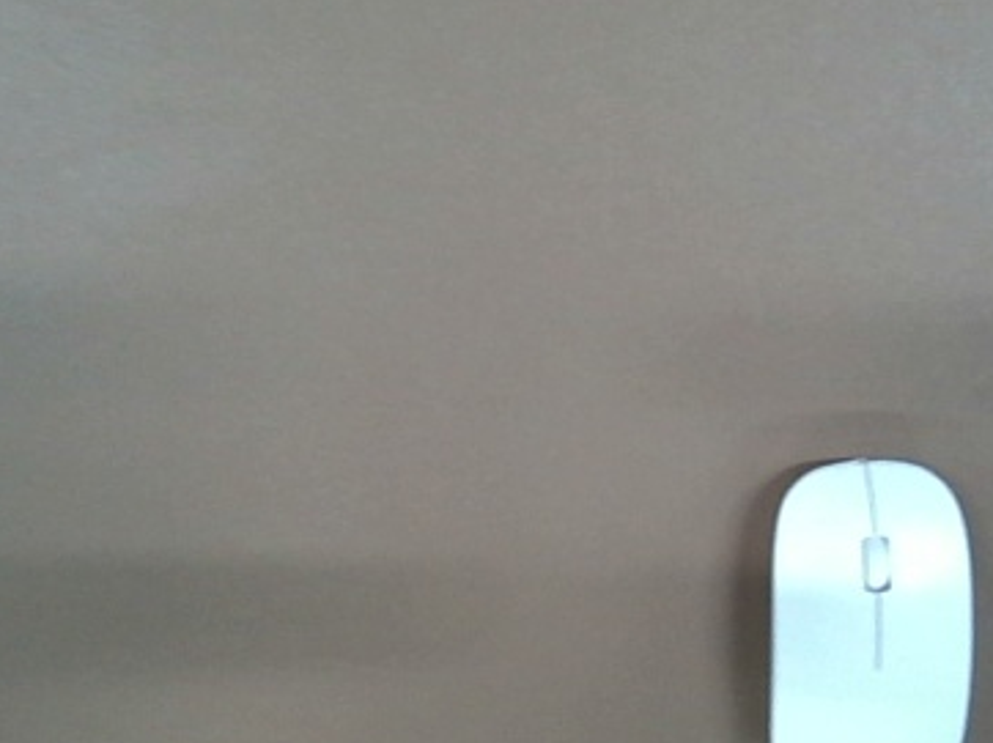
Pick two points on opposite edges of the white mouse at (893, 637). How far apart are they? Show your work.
Actual span ~ 5.6 cm
Edges: (774, 637), (969, 637)
Span in pixels = 969 - 774 = 195 px
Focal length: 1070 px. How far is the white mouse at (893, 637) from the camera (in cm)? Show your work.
Distance from the camera = focal length * actual span / span in pixels = 1070 * 5.6 / 195 = 30.7 cm
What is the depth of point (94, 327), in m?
0.290
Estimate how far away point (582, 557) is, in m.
0.313
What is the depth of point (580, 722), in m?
0.323
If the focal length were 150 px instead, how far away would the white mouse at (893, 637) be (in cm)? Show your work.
Distance from the camera = focal length * actual span / span in pixels = 150 * 5.6 / 195 = 4.3 cm
